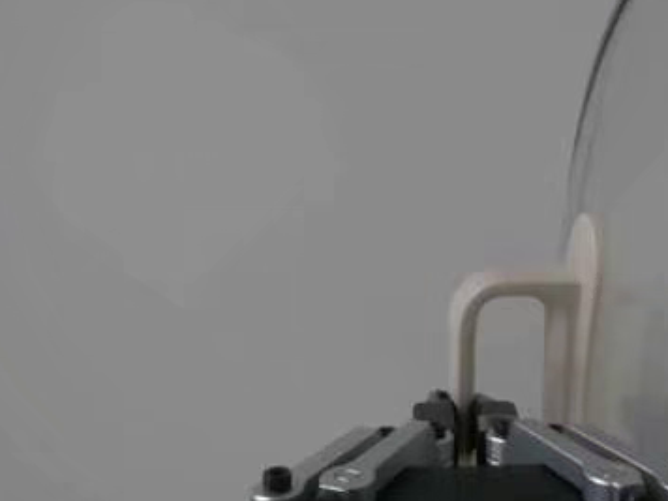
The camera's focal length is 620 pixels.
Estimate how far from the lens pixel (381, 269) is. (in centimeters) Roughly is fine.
56 cm
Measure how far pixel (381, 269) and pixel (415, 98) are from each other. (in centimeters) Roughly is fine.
15 cm
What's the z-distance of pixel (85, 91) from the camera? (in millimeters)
575 mm
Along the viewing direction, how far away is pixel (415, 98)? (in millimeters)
513 mm
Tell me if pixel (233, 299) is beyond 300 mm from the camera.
yep
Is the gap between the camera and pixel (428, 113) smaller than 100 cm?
yep
